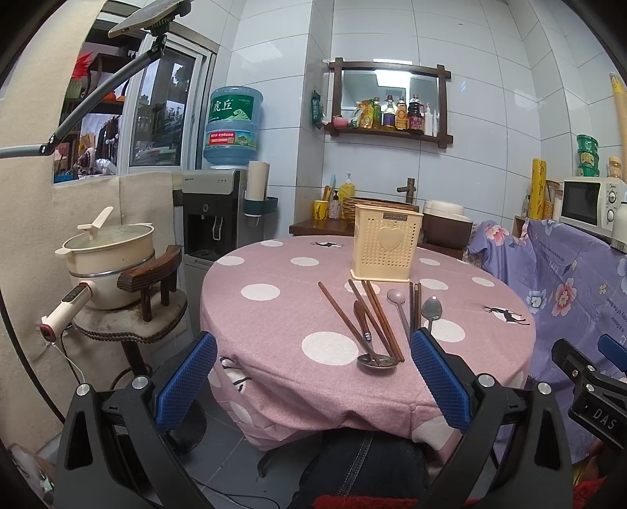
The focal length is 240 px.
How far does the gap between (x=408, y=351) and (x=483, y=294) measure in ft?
1.086

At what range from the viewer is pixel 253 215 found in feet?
3.196

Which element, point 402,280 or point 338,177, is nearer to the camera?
point 402,280

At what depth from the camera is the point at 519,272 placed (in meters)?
0.756

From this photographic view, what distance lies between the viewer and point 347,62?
112.5 cm

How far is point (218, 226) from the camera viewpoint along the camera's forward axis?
3.242ft

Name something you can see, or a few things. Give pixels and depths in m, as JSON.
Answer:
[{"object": "cream caddy", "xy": [387, 244], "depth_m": 0.480}, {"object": "pink tabletop", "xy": [274, 321], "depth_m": 0.333}]

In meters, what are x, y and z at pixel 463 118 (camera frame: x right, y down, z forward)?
(0.897, -0.865, 1.047)

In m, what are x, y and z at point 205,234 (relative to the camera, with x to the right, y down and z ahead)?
(-0.504, -0.128, 1.031)

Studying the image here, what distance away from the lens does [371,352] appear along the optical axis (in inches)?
10.54

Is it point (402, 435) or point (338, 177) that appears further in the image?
point (338, 177)

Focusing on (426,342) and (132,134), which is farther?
(132,134)

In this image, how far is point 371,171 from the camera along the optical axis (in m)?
1.339

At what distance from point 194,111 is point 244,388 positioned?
1.278 m

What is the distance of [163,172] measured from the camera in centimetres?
88.4

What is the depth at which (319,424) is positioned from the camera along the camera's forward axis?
22.7cm

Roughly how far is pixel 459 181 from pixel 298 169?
0.946 metres

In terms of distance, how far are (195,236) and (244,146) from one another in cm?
48.3
